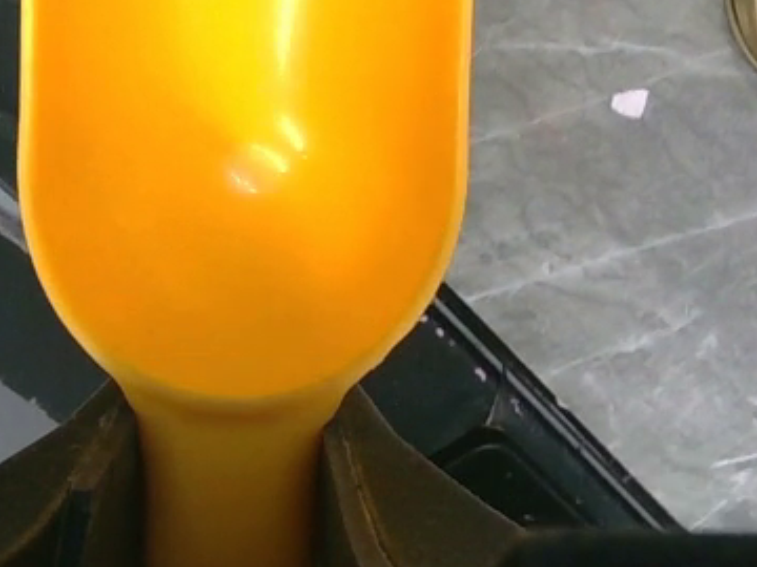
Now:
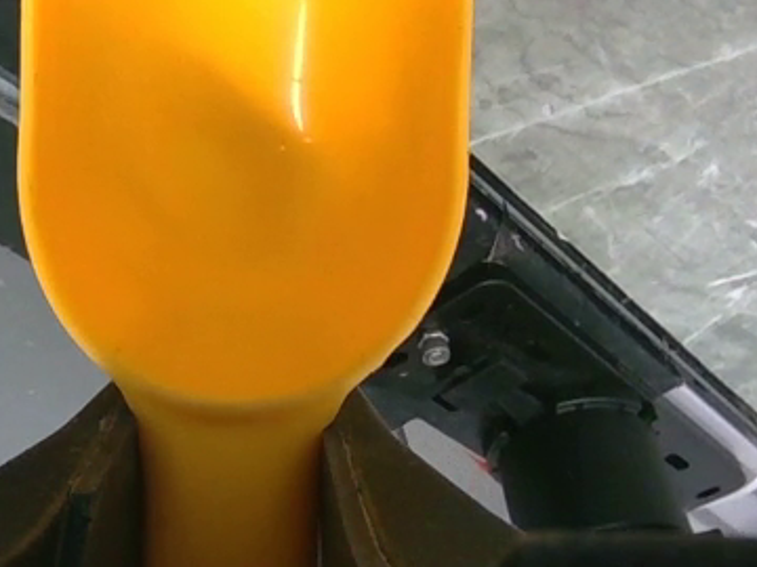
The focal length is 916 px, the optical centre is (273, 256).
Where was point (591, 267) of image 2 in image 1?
[591, 439]
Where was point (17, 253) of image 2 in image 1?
[8, 382]
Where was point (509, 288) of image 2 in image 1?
[508, 455]
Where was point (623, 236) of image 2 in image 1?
[624, 406]
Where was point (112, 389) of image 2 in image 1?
on the gripper
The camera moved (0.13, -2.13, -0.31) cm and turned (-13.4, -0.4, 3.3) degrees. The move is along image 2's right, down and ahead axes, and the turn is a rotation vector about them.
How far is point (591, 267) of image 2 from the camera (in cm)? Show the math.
Same point in image 1: (591, 439)
Lens distortion: small
Corrected for the turn = (591, 439) rotated by (13.4, 0.4, -3.3) degrees = (597, 204)
Shift in y = 204 - 267 = -63 px
Pixels from centre = 204 - 256 = -52 px
Depth = (focal length * move down - pixels from centre * move ahead) / shift = (916 * (-2.13) - (-52) * (-0.31)) / (-63) = (-1951.08 - 16.12) / (-63) = -1967.2 / (-63) = 31.2 cm
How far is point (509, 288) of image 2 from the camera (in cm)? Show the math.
Same point in image 1: (508, 455)
Lens distortion: small
Corrected for the turn = (508, 455) rotated by (13.4, 0.4, -3.3) degrees = (515, 224)
Shift in y = 224 - 288 = -64 px
Pixels from centre = 224 - 256 = -32 px
Depth = (focal length * move down - pixels from centre * move ahead) / shift = (916 * (-2.13) - (-32) * (-0.31)) / (-64) = (-1951.08 - 9.92) / (-64) = -1961 / (-64) = 30.6 cm
